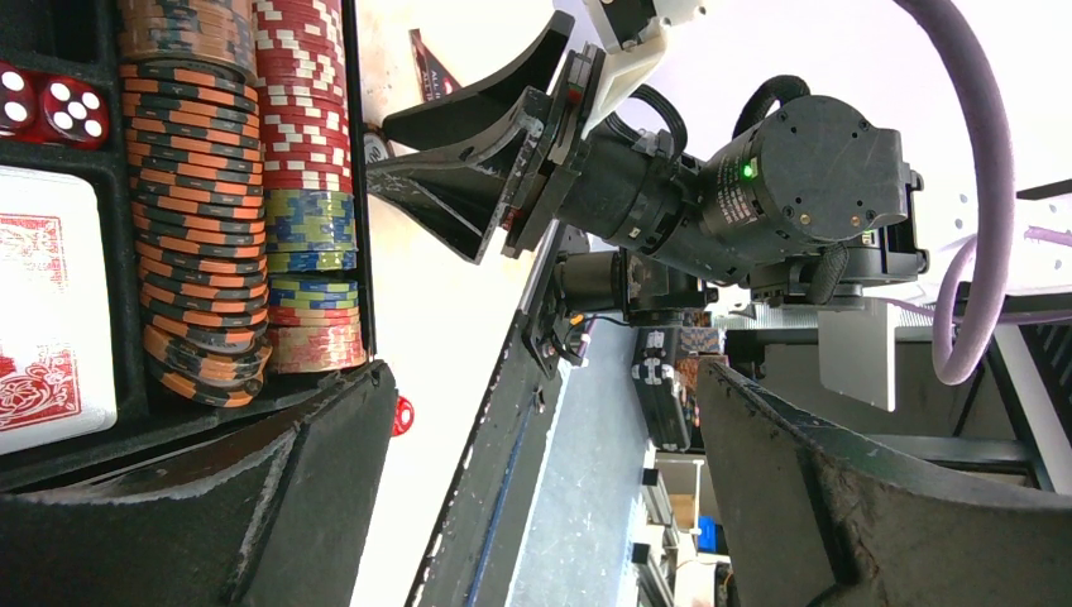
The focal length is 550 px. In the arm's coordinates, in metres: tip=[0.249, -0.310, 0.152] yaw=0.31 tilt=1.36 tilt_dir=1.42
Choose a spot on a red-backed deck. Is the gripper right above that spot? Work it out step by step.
Red-backed deck: pixel (51, 304)
Where the gripper would land: (268, 383)
Offset right in the picture ≈ -0.067 m
Offset up in the picture ≈ 0.016 m
Picture right, in the arm's axes = (cos(yaw), sin(yaw)) = (cos(0.31), sin(0.31)) = (0.952, 0.305)
Picture up, in the arm's axes = (-sin(yaw), cos(yaw)) = (-0.305, 0.952)
Move = offset right * picture right + offset up * picture up = -0.067 * (0.952, 0.305) + 0.016 * (-0.305, 0.952) = (-0.069, -0.005) m
New position = tip + move = (0.249, -0.310) + (-0.069, -0.005) = (0.180, -0.315) m
Distance to move = sqrt((-0.069)^2 + (-0.005)^2) = 0.069 m
Lined up (within 0.02 m)? 0.069 >= 0.02, so no
